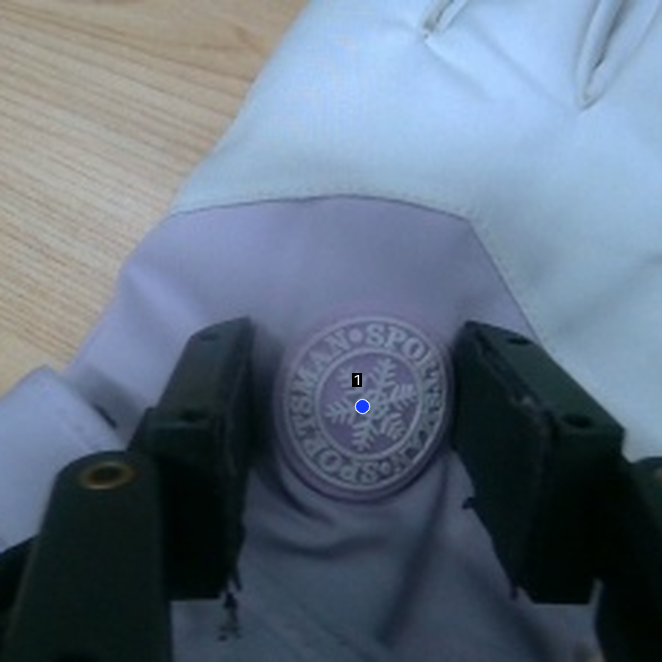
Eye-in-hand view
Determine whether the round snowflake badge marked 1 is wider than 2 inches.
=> no
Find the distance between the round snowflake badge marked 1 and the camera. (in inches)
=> 3.7 inches
